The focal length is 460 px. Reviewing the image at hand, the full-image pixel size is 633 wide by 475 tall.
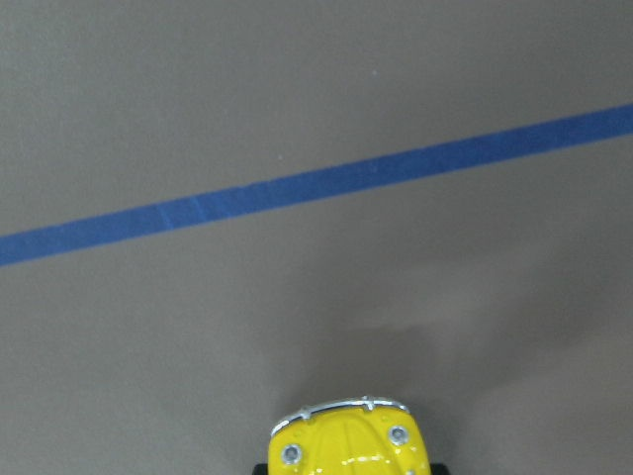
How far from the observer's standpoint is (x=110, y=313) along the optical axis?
163 millimetres

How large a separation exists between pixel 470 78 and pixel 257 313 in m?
0.111

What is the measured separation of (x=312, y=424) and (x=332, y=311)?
0.128 feet

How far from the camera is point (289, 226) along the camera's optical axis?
0.529 feet

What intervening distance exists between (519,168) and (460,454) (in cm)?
10.4

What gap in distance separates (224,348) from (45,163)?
9.0 cm

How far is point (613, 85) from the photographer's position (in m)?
0.160

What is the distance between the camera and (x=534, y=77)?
0.524 feet

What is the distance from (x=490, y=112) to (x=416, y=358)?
0.090 metres

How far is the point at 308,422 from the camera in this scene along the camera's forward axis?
0.140m

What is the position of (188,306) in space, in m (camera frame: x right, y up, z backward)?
(-0.045, -0.024, -0.162)

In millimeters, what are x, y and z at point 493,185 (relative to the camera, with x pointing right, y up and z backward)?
(62, 19, -161)

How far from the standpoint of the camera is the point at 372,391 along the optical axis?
0.539 ft

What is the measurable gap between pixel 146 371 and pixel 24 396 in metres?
0.045

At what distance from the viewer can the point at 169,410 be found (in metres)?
0.164

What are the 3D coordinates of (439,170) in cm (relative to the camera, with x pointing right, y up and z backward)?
(4.3, 2.4, -16.1)

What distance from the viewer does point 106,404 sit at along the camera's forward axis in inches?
6.45

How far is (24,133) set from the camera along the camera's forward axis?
0.159m
